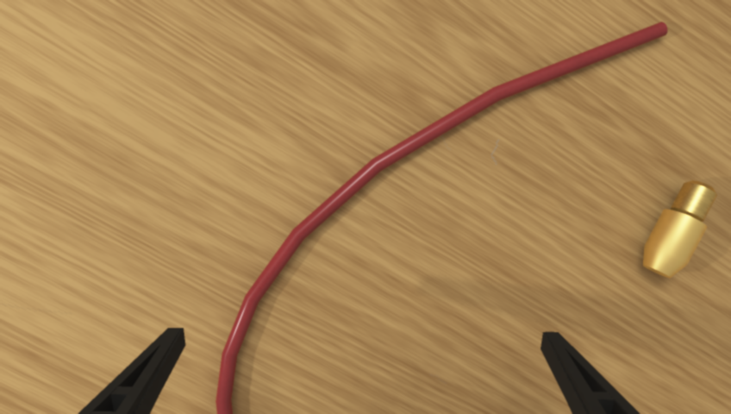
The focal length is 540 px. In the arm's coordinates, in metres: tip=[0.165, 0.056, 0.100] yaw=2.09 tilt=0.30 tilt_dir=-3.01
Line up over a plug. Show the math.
Plug: pixel (678, 229)
Going straight down, the gripper lands at: (346, 290)
Offset right in the image ≈ 0.119 m
Offset up in the image ≈ 0.023 m
Image right, in the arm's axes = (cos(yaw), sin(yaw)) = (cos(2.09), sin(2.09)) = (-0.496, 0.868)
Image up, in the arm's axes = (-sin(yaw), cos(yaw)) = (-0.868, -0.496)
Move = offset right · image right + offset up · image up = 0.119 · (-0.496, 0.868) + 0.023 · (-0.868, -0.496) = (-0.079, 0.092) m
Goal = tip + move = (0.165, 0.056) + (-0.079, 0.092) = (0.086, 0.148) m
Length of the move = √((-0.079)² + 0.092²) = 0.121 m
Lined up already (within 0.02 m)? 0.121 ≥ 0.02, so no
